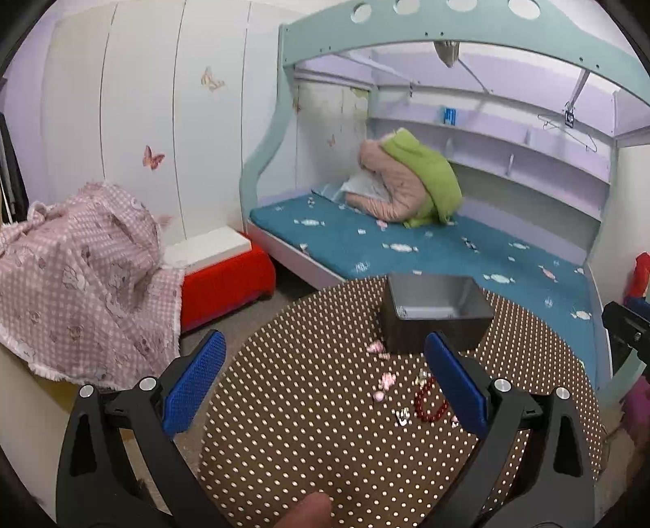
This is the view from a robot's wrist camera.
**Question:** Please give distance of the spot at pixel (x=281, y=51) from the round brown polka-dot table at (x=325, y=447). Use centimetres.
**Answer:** 170.8 centimeters.

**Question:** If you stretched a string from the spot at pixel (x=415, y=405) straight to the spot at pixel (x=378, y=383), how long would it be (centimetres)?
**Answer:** 5.3 centimeters.

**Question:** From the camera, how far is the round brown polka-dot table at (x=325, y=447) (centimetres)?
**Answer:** 19.9 centimeters.

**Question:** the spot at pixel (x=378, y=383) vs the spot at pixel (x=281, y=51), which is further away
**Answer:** The spot at pixel (x=281, y=51).

